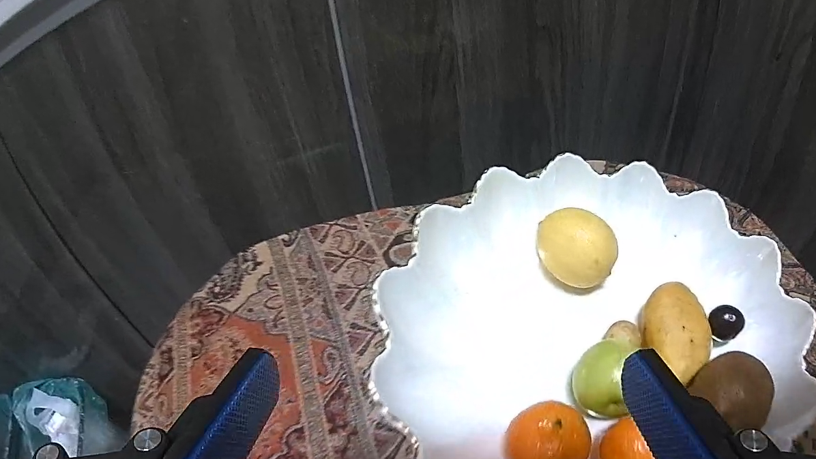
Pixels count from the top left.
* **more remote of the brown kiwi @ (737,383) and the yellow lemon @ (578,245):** yellow lemon
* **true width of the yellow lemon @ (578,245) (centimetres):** 6.0
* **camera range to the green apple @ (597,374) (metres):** 0.213
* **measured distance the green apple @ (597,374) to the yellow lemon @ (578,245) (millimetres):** 94
